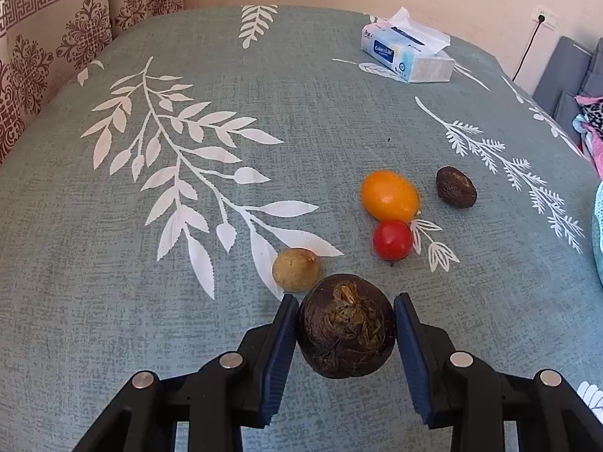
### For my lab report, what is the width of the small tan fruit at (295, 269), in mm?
29 mm

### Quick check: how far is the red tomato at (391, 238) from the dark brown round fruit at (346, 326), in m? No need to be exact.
0.10 m

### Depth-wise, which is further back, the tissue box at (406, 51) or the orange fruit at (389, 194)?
The tissue box

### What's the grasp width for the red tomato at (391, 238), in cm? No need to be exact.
3 cm

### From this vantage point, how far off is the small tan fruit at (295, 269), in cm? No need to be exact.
17 cm

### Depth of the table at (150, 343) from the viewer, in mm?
139 mm

